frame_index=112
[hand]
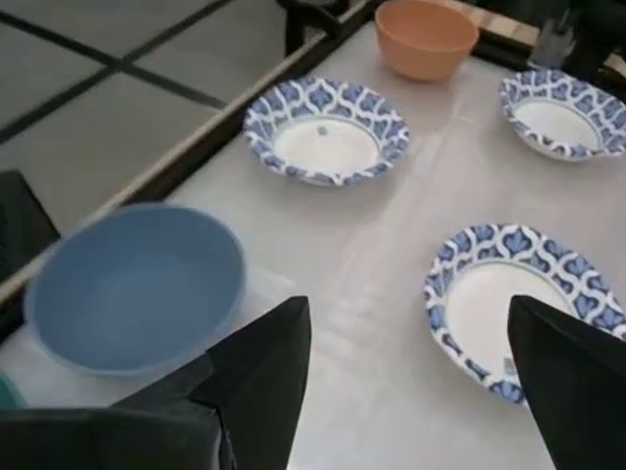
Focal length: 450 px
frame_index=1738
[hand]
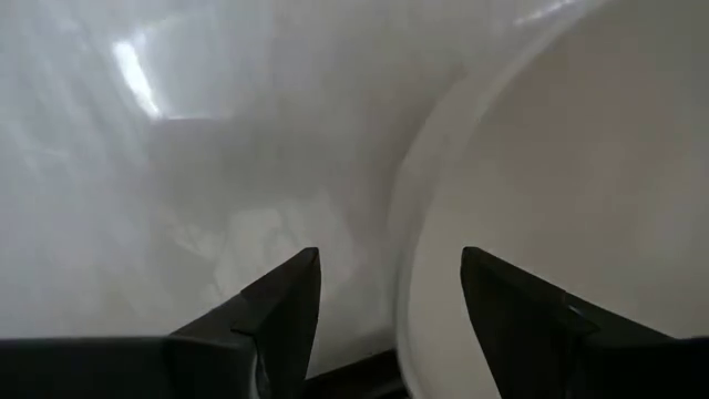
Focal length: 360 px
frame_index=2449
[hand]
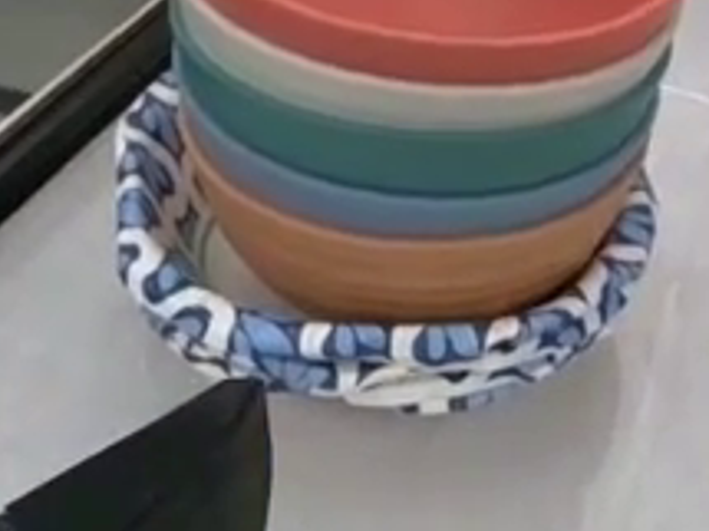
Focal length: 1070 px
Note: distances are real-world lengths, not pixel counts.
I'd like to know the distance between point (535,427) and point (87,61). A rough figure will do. Approximately 278 mm.
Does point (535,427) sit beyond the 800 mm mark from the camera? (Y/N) N.
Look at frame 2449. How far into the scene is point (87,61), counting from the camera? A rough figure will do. Approximately 509 mm.
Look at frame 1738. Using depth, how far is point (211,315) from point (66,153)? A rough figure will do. Approximately 98 mm.
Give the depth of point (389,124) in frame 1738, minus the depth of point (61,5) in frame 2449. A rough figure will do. -2079 mm.
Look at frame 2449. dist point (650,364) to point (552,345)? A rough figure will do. Approximately 78 mm.
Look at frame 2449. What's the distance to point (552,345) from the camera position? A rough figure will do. Approximately 333 mm.
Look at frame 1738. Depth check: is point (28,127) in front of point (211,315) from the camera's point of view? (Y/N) N.
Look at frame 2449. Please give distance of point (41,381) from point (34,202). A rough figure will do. Approximately 106 mm.
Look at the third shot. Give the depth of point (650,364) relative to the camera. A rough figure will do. Approximately 392 mm.
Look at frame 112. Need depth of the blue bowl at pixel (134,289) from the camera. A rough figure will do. Approximately 416 mm.
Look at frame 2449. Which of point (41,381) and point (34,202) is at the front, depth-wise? Point (41,381).
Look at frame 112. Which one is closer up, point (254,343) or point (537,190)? Point (254,343).
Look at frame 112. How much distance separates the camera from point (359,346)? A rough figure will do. Approximately 405 mm.
